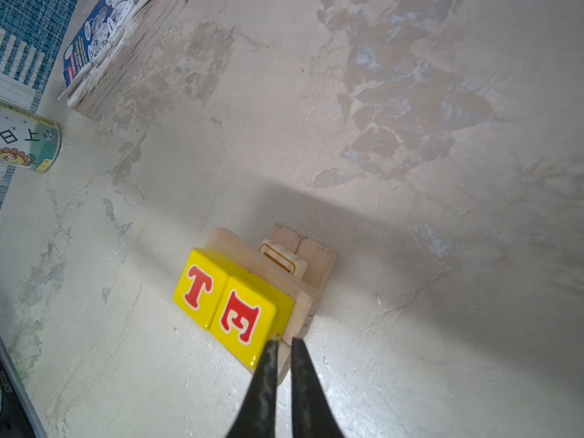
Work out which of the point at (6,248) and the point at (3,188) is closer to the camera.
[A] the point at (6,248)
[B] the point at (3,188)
A
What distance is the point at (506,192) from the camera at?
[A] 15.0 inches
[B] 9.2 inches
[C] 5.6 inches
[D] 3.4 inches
C
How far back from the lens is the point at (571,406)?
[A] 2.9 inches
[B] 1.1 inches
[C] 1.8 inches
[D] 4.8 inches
D
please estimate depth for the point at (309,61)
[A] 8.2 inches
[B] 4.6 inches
A
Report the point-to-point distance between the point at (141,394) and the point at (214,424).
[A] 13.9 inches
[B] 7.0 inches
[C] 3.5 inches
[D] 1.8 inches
C
